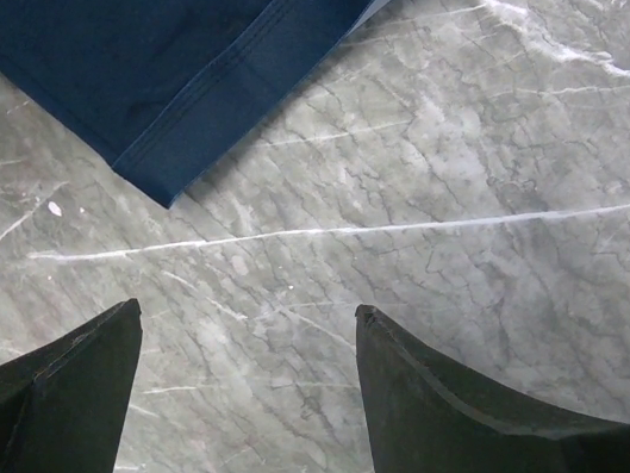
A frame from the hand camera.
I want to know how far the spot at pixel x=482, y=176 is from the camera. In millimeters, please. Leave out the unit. 211
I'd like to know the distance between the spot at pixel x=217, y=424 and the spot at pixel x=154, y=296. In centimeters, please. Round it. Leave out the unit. 8
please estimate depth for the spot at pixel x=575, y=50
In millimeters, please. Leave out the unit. 195
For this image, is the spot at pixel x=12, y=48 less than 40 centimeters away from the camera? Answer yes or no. yes
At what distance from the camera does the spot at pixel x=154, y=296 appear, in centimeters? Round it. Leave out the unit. 25
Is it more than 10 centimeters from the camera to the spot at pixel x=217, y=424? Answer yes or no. yes
